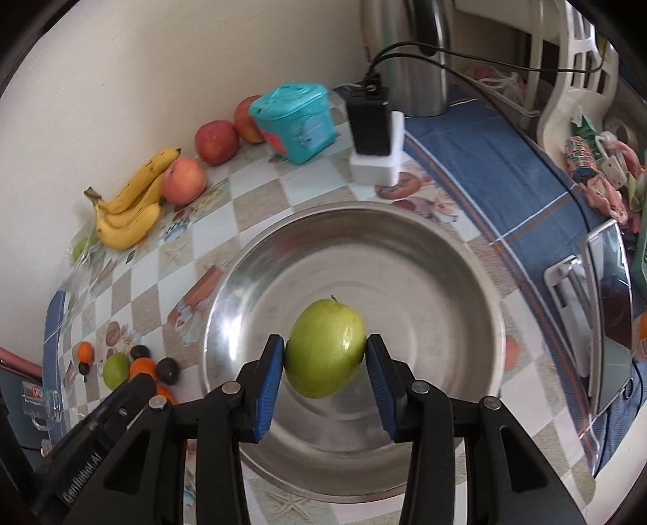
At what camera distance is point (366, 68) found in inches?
13.64

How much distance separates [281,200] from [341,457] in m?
0.264

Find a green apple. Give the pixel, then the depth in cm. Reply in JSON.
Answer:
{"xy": [325, 347], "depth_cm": 10.2}

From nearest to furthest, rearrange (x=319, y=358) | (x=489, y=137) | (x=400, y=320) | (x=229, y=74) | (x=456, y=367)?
(x=319, y=358) < (x=456, y=367) < (x=400, y=320) < (x=489, y=137) < (x=229, y=74)

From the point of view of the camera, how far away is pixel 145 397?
110 millimetres

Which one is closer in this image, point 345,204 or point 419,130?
point 345,204

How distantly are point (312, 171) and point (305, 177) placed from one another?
1.2cm

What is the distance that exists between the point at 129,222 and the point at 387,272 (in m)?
0.412

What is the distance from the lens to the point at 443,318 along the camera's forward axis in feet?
0.581

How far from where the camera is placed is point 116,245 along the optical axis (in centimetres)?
31.8

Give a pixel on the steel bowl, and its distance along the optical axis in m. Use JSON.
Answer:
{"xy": [477, 282], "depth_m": 0.152}

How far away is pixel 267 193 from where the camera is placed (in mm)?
284

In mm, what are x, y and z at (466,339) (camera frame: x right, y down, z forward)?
(108, 47, 160)

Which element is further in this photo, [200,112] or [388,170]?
[200,112]

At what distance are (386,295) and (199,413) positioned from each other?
6.56 inches

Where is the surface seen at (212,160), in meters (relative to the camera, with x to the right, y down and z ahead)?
(-0.170, -0.183, 0.327)

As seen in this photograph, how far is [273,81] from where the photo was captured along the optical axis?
330mm

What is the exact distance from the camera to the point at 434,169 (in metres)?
0.240

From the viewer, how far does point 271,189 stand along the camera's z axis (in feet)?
0.938
